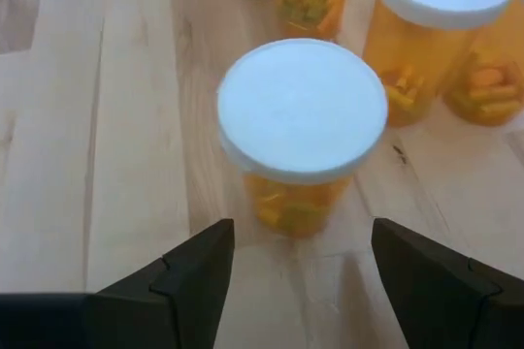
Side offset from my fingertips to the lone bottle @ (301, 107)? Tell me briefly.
Probably 0.3 cm to the left.

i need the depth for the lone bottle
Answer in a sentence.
The depth is 8.1 cm.

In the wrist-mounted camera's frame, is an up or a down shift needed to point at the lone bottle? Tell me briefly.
In the picture, up.

